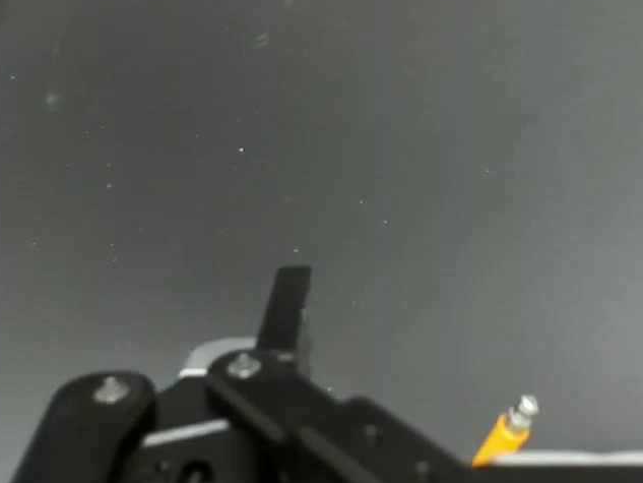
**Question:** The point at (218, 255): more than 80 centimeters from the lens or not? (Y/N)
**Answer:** N.

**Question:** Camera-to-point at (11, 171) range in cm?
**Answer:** About 42.1 centimeters.

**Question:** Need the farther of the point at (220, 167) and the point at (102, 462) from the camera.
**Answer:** The point at (220, 167).

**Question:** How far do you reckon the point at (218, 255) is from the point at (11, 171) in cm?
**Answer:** About 13.8 centimeters.

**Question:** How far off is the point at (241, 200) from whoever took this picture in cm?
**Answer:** About 37.4 centimeters.

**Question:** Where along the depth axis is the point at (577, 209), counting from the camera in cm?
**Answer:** About 32.3 centimeters.

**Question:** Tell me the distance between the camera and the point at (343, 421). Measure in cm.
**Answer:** About 9.5 centimeters.

